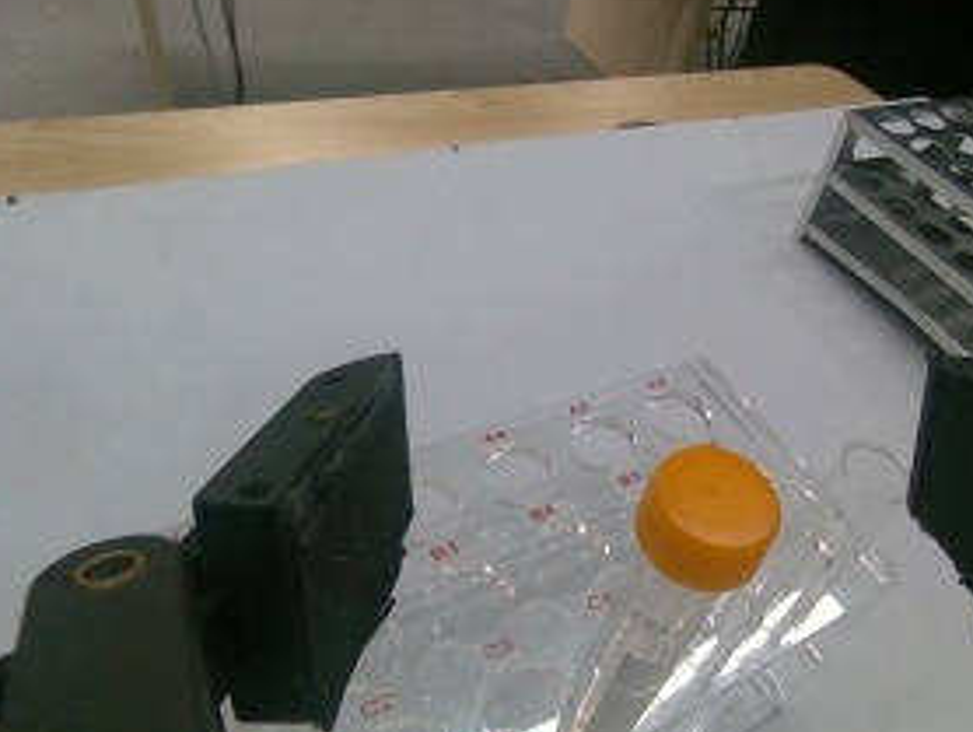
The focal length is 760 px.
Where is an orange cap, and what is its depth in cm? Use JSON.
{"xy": [712, 502], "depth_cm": 11.4}
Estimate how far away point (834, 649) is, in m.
0.24
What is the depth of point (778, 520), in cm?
11.5
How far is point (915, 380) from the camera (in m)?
0.34
